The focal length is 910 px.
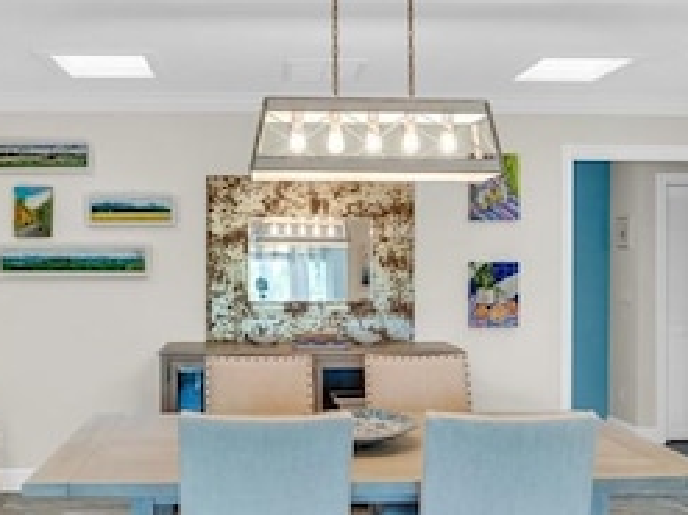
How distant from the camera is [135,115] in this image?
5.28 metres

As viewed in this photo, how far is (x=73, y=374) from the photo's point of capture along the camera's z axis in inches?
208

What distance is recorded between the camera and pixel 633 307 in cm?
697

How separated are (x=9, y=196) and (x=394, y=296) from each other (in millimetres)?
2341

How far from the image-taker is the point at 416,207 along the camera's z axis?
549 centimetres

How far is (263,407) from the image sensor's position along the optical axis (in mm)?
3813

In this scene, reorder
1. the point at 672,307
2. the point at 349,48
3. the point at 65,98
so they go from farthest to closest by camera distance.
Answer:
the point at 672,307 → the point at 65,98 → the point at 349,48

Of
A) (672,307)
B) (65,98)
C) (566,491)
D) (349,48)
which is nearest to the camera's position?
(566,491)

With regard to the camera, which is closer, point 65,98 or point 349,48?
point 349,48

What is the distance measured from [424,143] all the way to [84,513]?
2942 mm

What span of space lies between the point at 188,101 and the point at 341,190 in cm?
103

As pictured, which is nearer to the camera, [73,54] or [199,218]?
[73,54]

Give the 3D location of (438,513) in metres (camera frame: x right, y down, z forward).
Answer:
(0.25, 0.70, 2.51)

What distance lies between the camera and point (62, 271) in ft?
17.3

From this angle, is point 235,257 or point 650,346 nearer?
point 235,257

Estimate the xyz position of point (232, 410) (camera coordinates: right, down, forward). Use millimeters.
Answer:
(-473, 640, 3787)

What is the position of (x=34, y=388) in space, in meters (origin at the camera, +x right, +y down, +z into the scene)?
(-1.83, 0.77, 5.25)

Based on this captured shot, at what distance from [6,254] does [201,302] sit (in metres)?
1.18

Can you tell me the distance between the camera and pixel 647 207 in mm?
6822

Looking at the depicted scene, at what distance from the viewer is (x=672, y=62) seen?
4.62 meters

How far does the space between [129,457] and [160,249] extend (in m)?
2.63

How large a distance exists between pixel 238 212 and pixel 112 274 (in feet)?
2.69

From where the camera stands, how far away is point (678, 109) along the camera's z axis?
5676 mm
